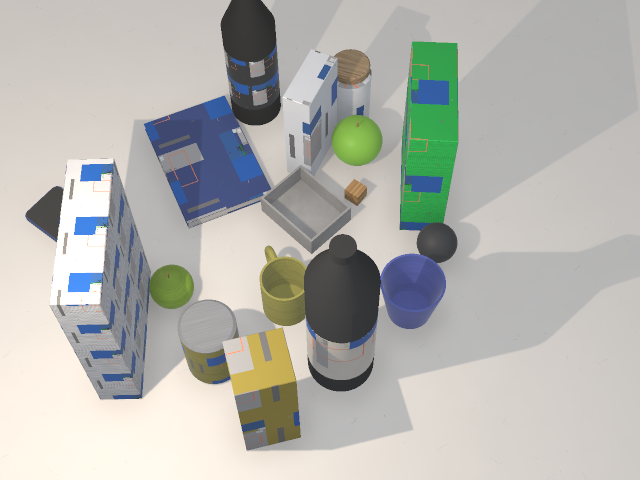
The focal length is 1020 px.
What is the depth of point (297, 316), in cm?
137.2
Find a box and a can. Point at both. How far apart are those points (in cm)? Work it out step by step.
Box: pixel (310, 112), depth ≈ 136.5 cm
Can: pixel (207, 338), depth ≈ 126.1 cm
Difference across the image ≈ 31.9 cm
Depth difference = 136.5 - 126.1 = 10.4 cm
Total distance = sqrt(difference across the image^2 + depth difference^2) = sqrt(31.9^2 + 10.4^2) = 33.6 cm
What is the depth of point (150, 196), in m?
1.496
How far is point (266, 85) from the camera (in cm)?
148.4
